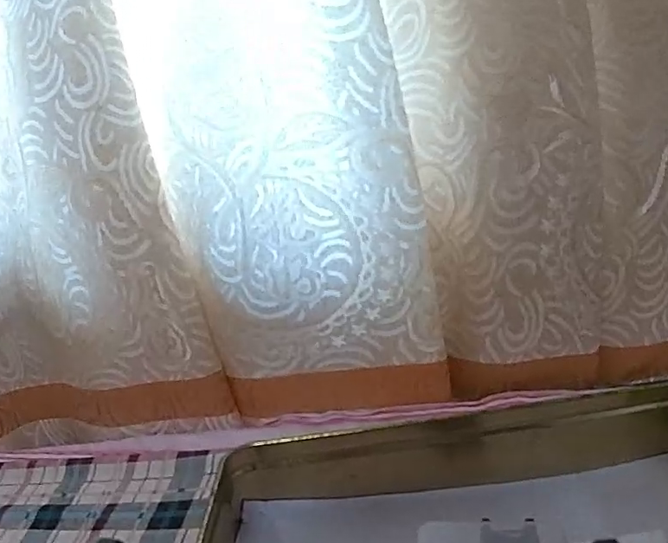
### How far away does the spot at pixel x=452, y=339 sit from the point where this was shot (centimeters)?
Approximately 32.8 cm

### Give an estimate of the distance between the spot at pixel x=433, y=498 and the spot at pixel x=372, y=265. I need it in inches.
Approximately 5.3 in

